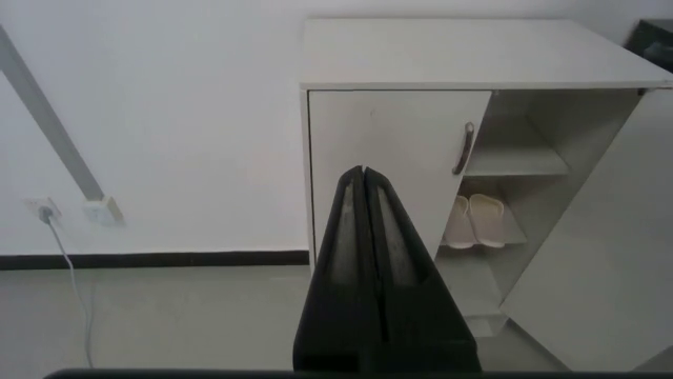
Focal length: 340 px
* **measured depth of the surface at (464, 154):** 457 mm
* **deeper of the surface at (470, 214) and the surface at (459, 54):** The surface at (470, 214)
* **true distance the surface at (567, 336) to the surface at (459, 54):** 591 mm
* **farther item, the surface at (567, 336) vs the surface at (44, 184):** The surface at (44, 184)
* **the surface at (78, 334) z distance from camera:** 866 mm
* **the surface at (153, 191) range from camera:** 805 mm
* **3D distance between the surface at (464, 154) and the surface at (44, 184):** 896 mm
